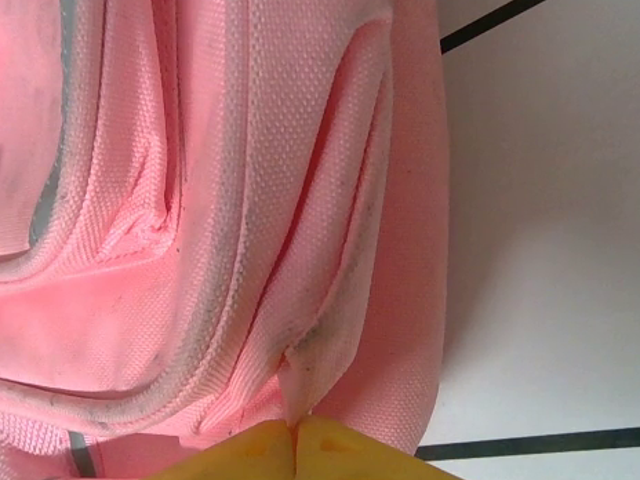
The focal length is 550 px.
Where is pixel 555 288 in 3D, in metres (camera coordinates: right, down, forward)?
(0.053, 0.011, 0.127)

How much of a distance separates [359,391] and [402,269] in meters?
0.027

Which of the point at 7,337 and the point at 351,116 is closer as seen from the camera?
the point at 351,116

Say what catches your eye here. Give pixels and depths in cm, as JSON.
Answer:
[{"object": "student bag", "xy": [184, 189], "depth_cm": 10.4}]

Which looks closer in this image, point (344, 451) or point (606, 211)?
point (344, 451)

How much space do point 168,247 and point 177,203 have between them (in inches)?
0.40

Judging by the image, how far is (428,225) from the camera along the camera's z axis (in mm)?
120

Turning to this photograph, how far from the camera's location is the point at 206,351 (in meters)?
0.093

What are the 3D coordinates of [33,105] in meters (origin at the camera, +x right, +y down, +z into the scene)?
(-0.074, -0.035, 0.137)

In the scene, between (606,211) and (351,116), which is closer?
(351,116)

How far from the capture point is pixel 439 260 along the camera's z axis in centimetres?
12.2

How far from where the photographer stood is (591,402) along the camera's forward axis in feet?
0.401

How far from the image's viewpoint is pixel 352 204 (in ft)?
0.315

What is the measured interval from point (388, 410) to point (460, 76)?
0.084 metres

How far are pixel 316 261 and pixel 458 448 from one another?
0.075 meters

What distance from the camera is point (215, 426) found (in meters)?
0.104

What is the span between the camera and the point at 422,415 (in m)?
0.120

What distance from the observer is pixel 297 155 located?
87 millimetres
